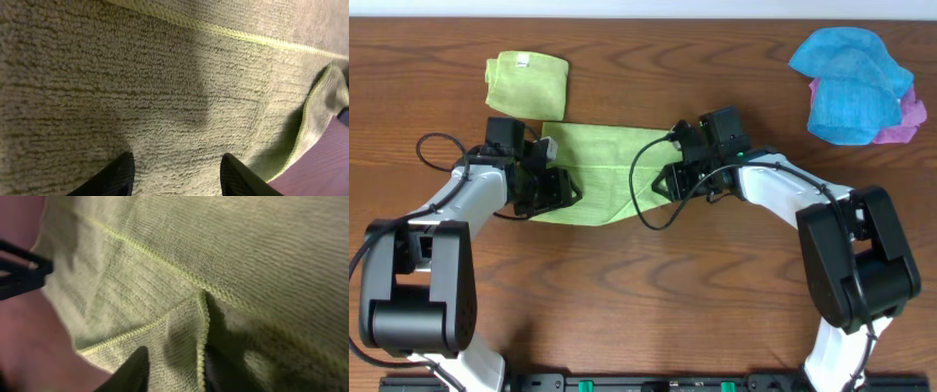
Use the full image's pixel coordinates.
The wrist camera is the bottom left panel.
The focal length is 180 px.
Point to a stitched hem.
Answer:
[205,322]

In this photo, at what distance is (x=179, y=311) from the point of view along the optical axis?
0.109m

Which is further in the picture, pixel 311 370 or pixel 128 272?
pixel 128 272

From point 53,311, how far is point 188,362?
0.628 feet

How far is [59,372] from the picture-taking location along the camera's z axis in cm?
21.1

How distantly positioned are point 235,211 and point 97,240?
0.121 m

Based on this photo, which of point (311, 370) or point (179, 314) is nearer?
point (311, 370)

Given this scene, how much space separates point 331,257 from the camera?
71 mm

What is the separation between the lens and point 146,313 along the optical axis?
125mm

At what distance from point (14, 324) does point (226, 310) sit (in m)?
0.358

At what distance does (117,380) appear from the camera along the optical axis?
0.198 ft

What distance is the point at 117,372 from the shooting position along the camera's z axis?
6.5 centimetres

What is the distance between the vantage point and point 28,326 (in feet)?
0.859

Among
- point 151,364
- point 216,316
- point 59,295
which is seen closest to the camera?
point 216,316

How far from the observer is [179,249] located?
0.111 metres

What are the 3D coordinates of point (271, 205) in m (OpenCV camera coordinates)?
(0.047, -0.042, 0.083)

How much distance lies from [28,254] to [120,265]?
4.97 inches

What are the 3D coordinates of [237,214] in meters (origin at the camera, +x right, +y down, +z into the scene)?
(0.034, -0.042, 0.092)
